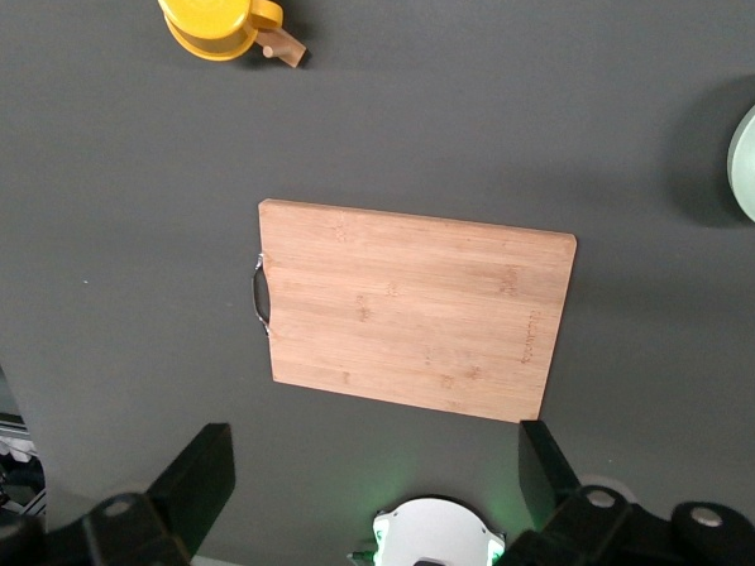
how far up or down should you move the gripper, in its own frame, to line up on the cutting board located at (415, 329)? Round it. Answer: down: 4 cm
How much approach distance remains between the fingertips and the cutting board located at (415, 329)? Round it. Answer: 38 cm
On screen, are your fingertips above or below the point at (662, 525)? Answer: above
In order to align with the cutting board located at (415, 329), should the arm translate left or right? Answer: right
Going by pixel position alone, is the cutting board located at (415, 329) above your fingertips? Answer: yes
